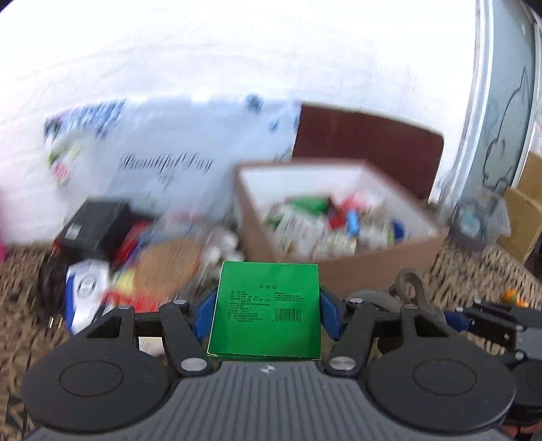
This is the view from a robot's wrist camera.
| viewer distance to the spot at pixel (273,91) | 0.428 m |
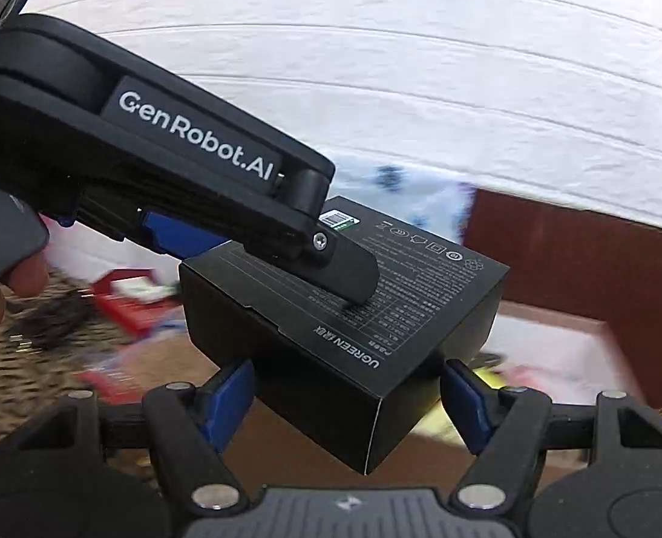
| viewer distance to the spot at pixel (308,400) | 0.126 m |
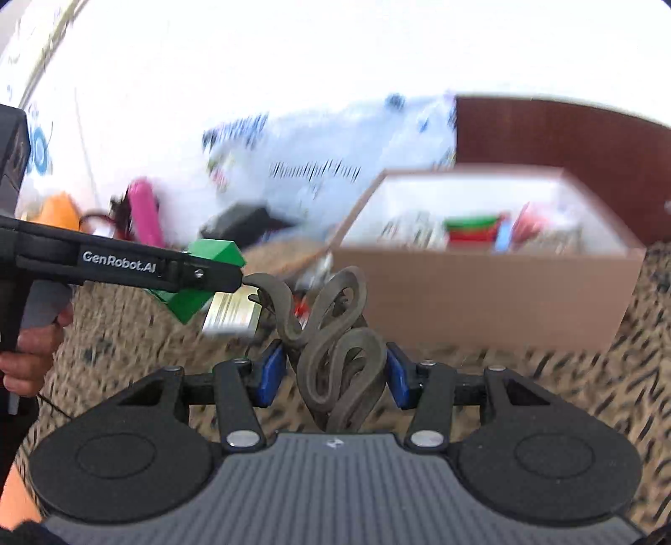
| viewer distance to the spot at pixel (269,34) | 0.442 m |
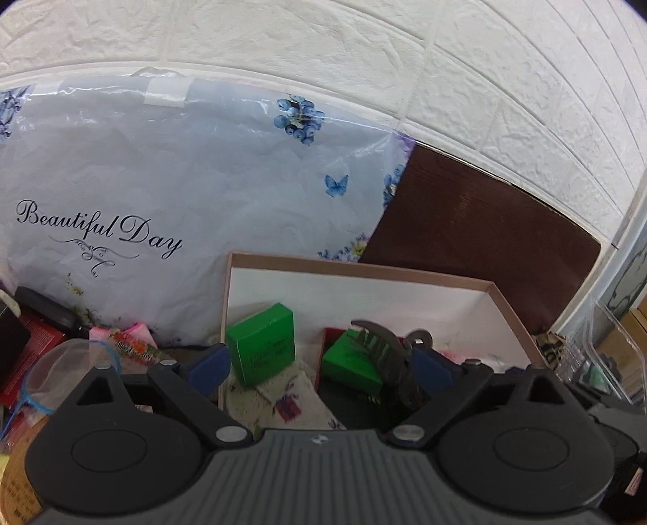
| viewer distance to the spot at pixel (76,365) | 0.177 m |
